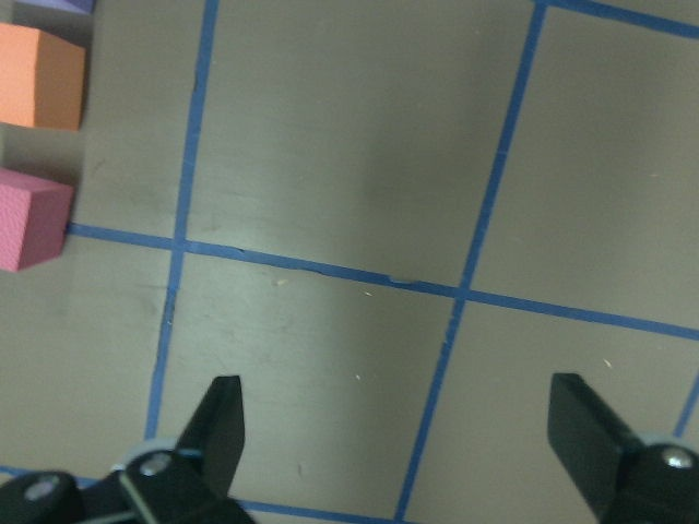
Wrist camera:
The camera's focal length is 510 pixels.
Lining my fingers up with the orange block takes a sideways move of 224 mm to the left.
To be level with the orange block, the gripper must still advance 199 mm.
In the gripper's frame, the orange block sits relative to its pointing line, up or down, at 126 mm up.
